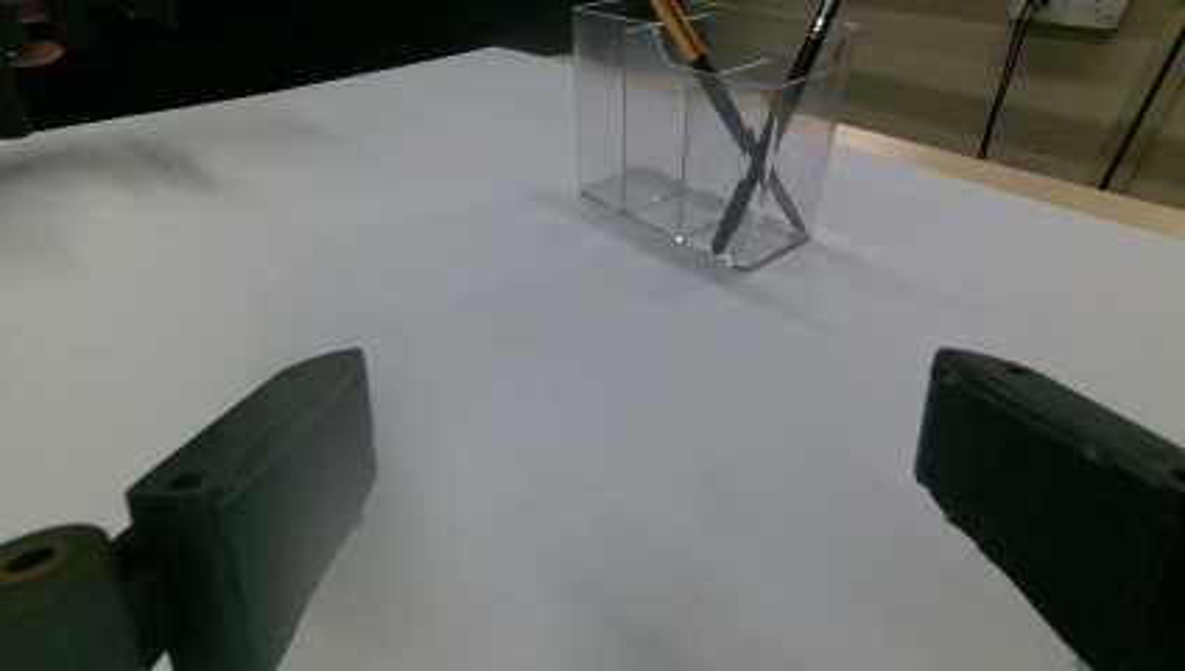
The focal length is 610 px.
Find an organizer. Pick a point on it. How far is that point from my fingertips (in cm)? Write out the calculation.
Where the fingertips would meet: at (639, 369), depth ≈ 11.2 cm
Organizer: at (669, 160), depth ≈ 28.9 cm
Forward = object depth - fingertip depth = 28.9 - 11.2 = 17.7 cm
Right of the fingertips ≈ 2.8 cm
Down from the fingertips ≈ -8.9 cm
Total distance = √(forward² + right² + down²) = √(17.7² + 2.8² + (-8.9)²) = 20.0 cm
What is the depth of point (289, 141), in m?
0.44
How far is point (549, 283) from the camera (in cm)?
28.0
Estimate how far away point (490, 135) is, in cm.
44.5
